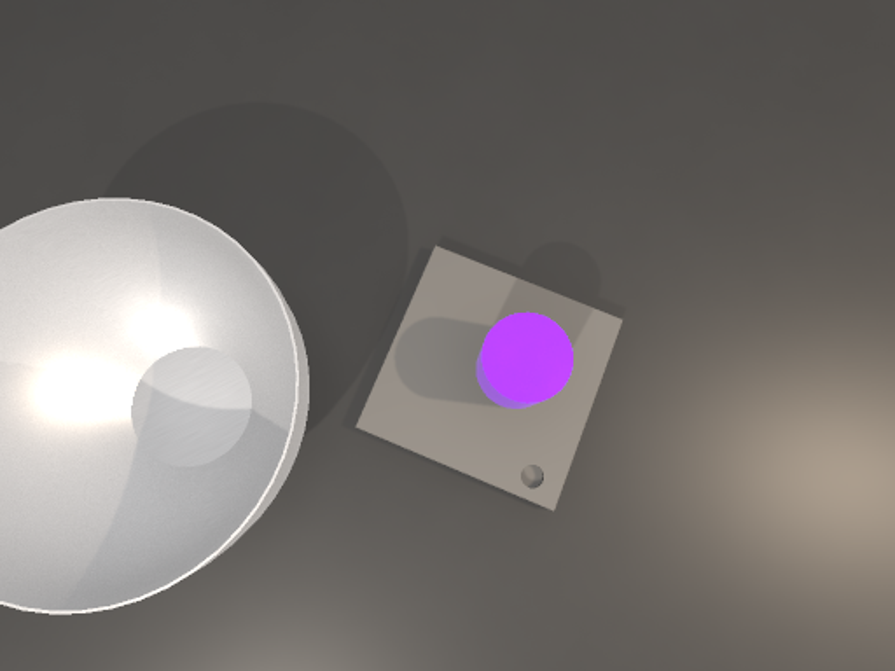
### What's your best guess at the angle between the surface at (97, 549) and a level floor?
63 degrees

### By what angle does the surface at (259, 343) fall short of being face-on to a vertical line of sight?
44 degrees

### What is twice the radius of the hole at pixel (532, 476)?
1.2cm

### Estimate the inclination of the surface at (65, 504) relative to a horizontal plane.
55 degrees

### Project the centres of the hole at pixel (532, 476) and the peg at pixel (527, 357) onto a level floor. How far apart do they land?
5.8cm

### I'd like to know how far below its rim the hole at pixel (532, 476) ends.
0.5cm

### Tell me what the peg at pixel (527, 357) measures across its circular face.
4.4cm

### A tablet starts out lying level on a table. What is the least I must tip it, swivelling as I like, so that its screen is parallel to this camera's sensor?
11 degrees

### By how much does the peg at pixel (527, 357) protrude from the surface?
4.5cm

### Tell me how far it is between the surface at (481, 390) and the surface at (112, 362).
20.4cm

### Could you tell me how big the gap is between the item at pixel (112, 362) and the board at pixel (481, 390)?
3.6cm

